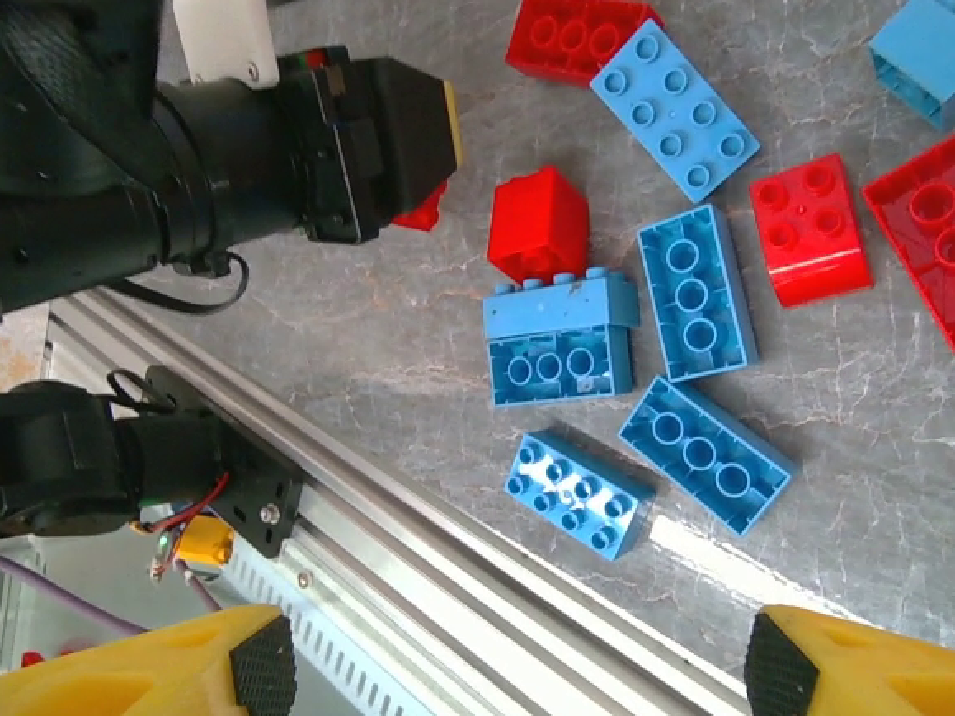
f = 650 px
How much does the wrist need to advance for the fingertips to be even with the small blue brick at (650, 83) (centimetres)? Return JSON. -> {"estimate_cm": 20.3}
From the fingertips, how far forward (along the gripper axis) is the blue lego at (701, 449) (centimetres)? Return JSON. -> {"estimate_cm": 15.3}
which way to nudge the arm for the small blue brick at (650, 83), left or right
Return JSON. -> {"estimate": "right"}
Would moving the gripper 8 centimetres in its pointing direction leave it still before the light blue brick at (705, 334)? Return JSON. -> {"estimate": true}
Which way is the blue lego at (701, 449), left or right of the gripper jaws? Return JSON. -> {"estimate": "right"}
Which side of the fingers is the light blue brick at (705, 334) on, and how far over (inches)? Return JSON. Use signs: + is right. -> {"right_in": 2.9}
